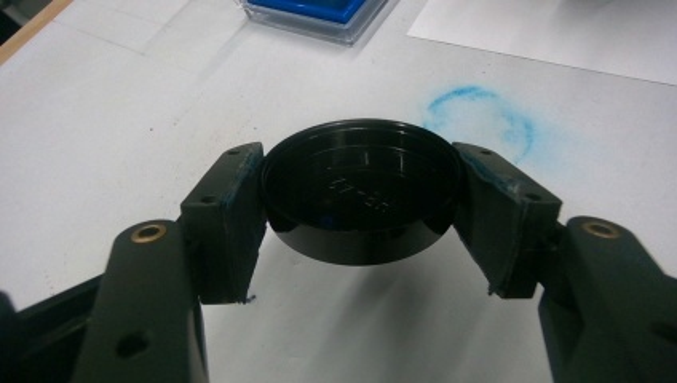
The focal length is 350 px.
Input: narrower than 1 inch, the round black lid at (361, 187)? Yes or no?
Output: No.
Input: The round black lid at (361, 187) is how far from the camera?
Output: 3.8 inches from the camera.
